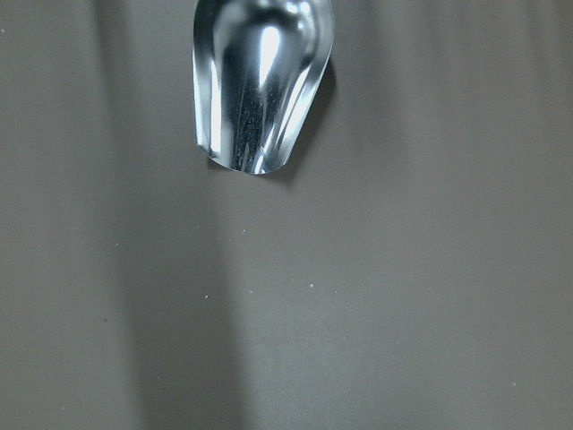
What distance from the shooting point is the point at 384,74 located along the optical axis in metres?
0.32

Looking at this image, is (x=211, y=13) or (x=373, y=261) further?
(x=373, y=261)

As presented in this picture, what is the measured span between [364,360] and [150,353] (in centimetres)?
17.0

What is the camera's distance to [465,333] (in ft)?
1.06

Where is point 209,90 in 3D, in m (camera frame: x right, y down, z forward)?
(-0.056, -0.089, 0.297)

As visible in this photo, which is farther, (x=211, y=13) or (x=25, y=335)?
(x=25, y=335)

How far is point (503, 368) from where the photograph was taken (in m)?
0.32

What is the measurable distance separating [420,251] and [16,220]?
0.32 meters

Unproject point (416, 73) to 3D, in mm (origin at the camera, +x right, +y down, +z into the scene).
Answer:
(98, -107, 316)

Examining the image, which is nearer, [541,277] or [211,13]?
[211,13]

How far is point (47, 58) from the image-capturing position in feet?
1.06

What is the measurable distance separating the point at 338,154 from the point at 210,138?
0.10 metres

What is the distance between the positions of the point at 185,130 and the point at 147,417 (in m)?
0.23

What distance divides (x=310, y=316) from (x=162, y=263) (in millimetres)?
124

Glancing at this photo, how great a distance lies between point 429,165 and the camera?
318 mm

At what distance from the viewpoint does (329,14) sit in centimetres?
28.6

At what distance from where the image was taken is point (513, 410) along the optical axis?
0.33 metres

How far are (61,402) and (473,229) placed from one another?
0.35 metres

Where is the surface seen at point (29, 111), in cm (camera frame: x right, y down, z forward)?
(-20.3, -8.0, 32.4)

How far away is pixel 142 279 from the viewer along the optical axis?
12.90 inches

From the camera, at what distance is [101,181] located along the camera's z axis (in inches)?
12.79
